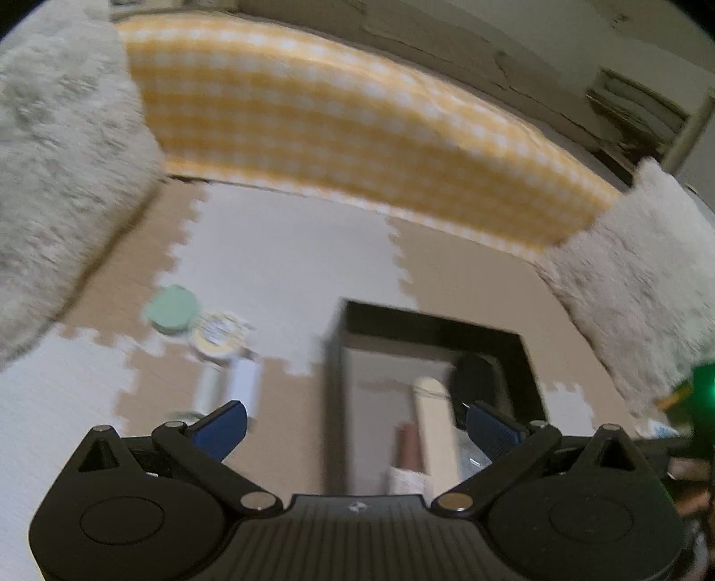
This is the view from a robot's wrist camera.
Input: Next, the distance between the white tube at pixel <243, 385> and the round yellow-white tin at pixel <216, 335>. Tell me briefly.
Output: 0.062 m
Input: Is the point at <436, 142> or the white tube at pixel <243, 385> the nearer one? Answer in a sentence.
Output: The white tube at pixel <243, 385> is closer to the camera.
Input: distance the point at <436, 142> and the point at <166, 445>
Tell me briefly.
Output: Around 0.441 m, point to point.
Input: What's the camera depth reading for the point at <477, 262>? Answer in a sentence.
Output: The point at <477, 262> sits about 0.516 m away.
